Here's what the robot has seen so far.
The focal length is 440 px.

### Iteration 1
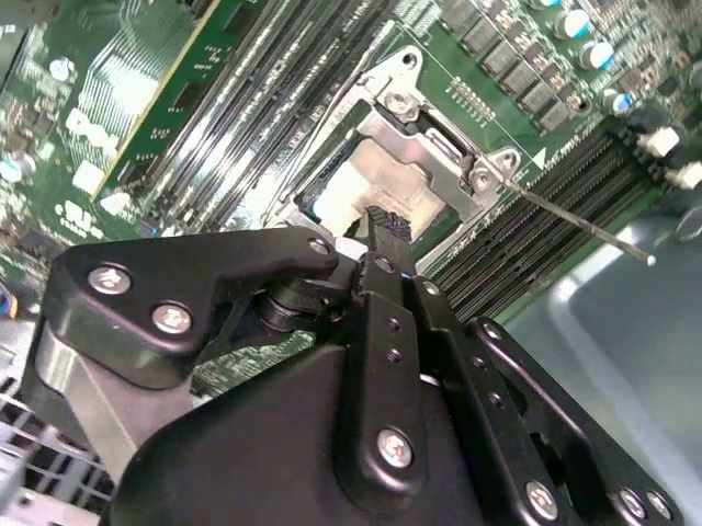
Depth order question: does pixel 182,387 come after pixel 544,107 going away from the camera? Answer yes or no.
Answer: no
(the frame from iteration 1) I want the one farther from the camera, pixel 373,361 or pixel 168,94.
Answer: pixel 168,94
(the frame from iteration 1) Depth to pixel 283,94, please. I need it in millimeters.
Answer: 159 millimetres

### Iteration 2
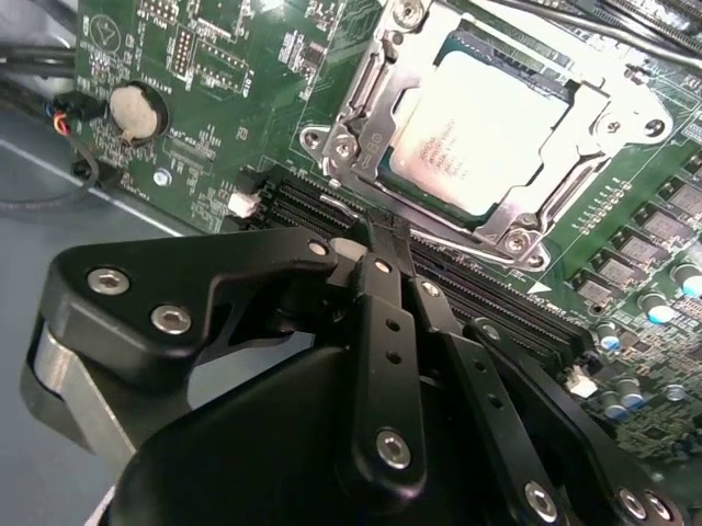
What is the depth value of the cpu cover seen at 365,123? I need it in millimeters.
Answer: 145 millimetres
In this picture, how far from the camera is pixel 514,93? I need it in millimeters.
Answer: 128 millimetres
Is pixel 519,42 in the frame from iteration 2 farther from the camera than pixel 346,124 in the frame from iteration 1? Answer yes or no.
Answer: no

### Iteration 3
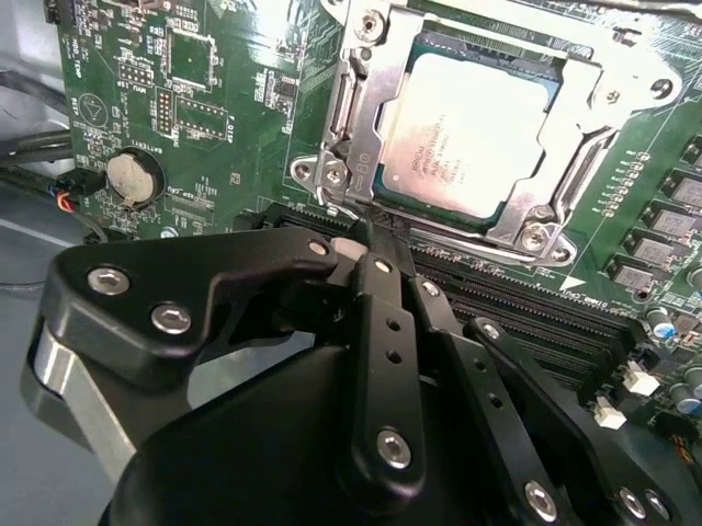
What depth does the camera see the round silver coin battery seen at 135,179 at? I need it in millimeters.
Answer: 167 millimetres
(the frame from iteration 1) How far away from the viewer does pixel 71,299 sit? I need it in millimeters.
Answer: 62 millimetres
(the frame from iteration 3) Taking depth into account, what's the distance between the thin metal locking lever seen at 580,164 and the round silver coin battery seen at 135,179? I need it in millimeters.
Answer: 156 millimetres
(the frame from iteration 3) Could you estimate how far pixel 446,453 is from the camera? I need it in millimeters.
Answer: 75 millimetres
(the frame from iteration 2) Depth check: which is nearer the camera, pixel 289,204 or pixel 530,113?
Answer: pixel 530,113
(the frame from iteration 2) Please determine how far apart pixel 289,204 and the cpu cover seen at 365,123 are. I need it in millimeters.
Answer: 45 millimetres
